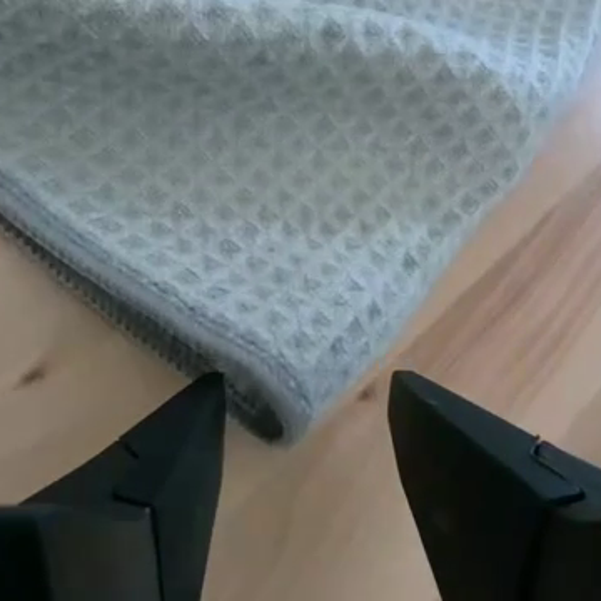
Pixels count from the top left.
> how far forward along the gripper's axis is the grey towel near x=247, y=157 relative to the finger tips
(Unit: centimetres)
3.5 centimetres.
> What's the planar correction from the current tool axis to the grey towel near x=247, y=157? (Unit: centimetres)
Left: 1.1 centimetres / up: 4.5 centimetres.
